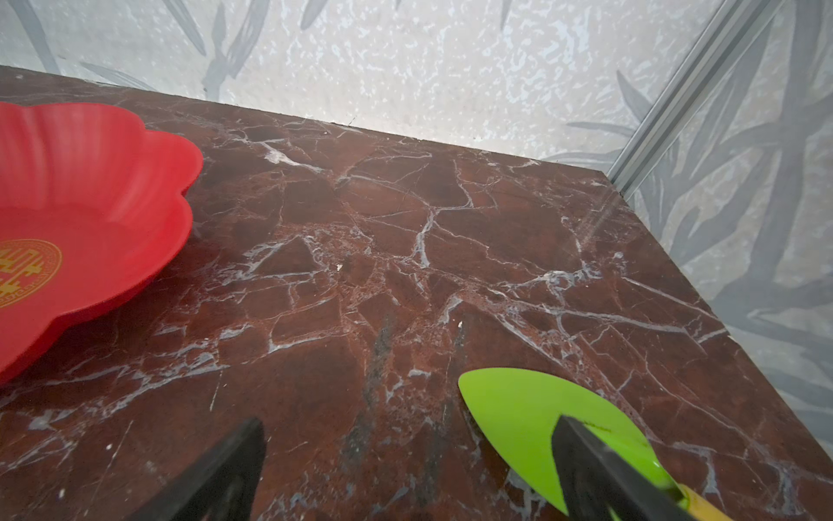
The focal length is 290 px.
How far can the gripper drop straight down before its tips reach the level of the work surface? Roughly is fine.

8 cm

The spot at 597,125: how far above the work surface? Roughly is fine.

5 cm

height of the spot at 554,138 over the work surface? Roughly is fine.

2 cm

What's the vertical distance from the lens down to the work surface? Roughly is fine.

18 cm

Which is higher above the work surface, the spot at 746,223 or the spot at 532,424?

The spot at 746,223

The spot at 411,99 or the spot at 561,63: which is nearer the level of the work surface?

The spot at 411,99

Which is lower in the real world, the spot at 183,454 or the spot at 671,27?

The spot at 183,454

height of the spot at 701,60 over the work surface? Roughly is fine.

14 cm

